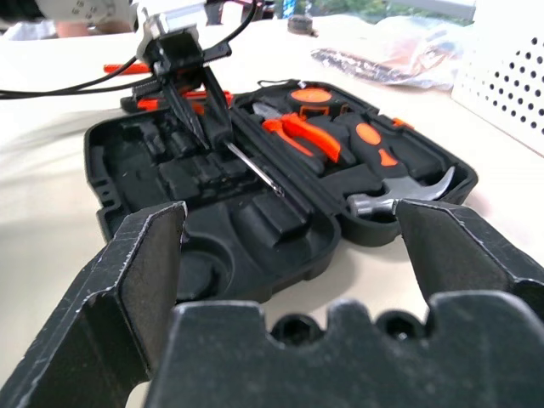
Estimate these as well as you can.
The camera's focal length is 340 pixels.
- distance camera the spot at pixel column 290, row 305
(in centimetres) Number only.
= 21
- Which of the two, the spot at pixel column 405, row 24 or the spot at pixel column 214, row 232, is further from the camera?
= spot at pixel column 405, row 24
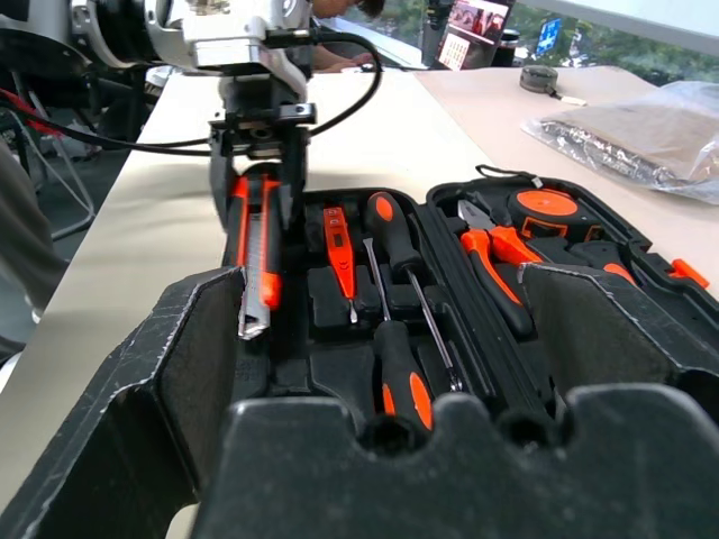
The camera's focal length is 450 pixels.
- distance camera the spot at pixel column 257, row 322
(in centimetres) Number only.
= 24
- Which of the two, the spot at pixel column 564, row 148 or the spot at pixel column 465, row 255, is further from the camera?
= spot at pixel column 564, row 148
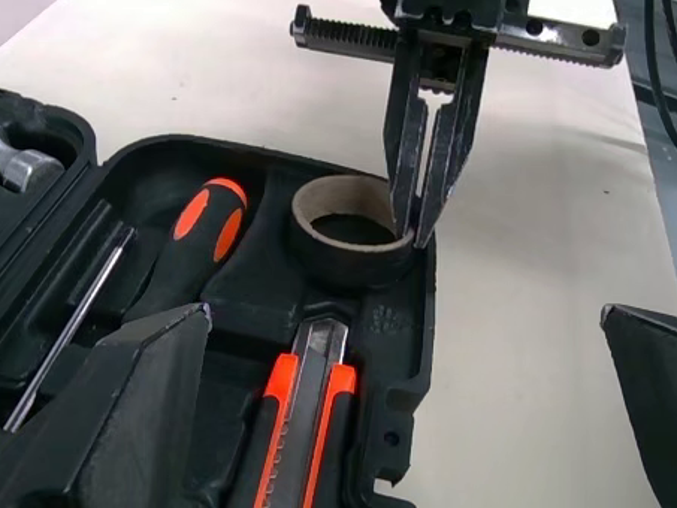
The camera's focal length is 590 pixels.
- distance camera the spot at pixel column 606, row 162
(in centimetres) Number only.
= 33
- Which of the two, the spot at pixel column 553, row 462 or the spot at pixel column 180, row 227, is further from the camera?
= spot at pixel column 180, row 227
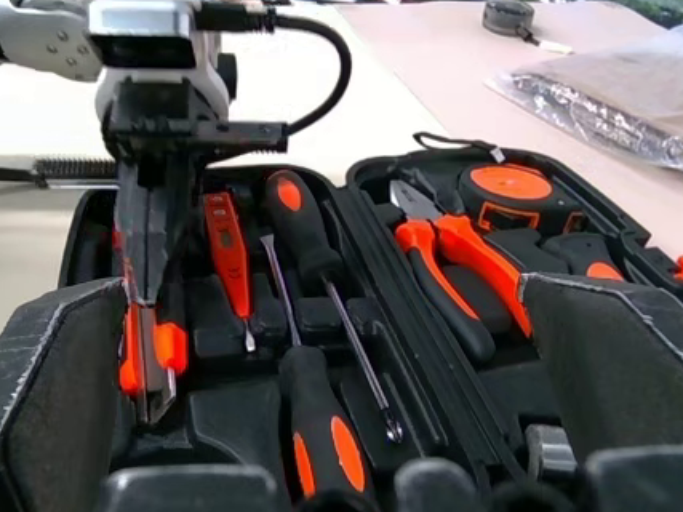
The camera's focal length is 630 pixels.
- distance camera the spot at pixel column 272, row 287
(in centimetres) Number only.
= 30
- Which of the two, the spot at pixel column 490, row 151 or the spot at pixel column 675, row 39, is further from the camera?
= spot at pixel column 675, row 39
